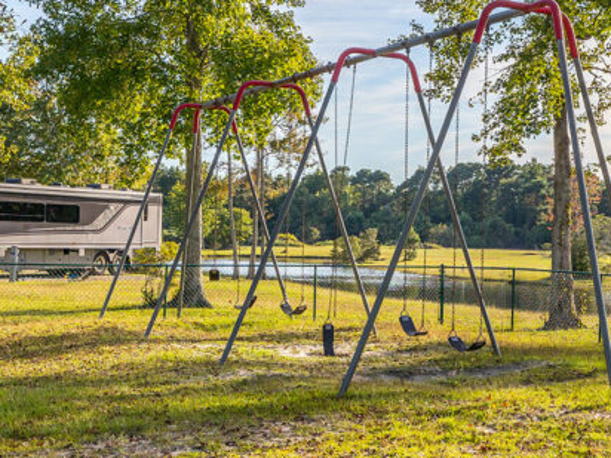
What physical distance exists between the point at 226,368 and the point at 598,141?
18.3 feet

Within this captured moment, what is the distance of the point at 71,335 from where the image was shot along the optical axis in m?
13.5

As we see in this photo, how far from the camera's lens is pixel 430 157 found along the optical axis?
357 inches

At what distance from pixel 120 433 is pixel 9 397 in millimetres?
2081

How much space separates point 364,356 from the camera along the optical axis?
39.4 feet

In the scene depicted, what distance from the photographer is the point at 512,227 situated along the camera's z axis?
64983mm

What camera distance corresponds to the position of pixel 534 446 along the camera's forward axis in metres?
6.69

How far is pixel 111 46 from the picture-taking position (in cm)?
1589

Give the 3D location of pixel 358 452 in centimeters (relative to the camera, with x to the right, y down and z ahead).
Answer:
(44, 187, 650)

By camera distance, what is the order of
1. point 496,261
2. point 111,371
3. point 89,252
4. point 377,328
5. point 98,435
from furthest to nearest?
point 496,261 > point 89,252 > point 377,328 > point 111,371 > point 98,435

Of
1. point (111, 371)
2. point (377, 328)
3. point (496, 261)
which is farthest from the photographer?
point (496, 261)

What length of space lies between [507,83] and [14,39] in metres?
8.97

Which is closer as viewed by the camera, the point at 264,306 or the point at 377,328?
the point at 377,328

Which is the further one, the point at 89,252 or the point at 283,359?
the point at 89,252

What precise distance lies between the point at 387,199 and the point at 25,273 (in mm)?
16230

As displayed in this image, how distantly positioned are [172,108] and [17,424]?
33.2 ft

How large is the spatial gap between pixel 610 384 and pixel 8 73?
1437 cm

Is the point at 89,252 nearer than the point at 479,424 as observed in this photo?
No

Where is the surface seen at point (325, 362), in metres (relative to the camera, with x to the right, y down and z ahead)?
(0.30, 1.94, 11.38)

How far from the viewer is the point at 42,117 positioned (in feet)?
122

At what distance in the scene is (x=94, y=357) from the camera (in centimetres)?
1140

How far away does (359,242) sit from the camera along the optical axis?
3084 cm

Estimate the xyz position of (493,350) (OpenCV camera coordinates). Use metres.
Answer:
(2.98, 1.93, 12.29)
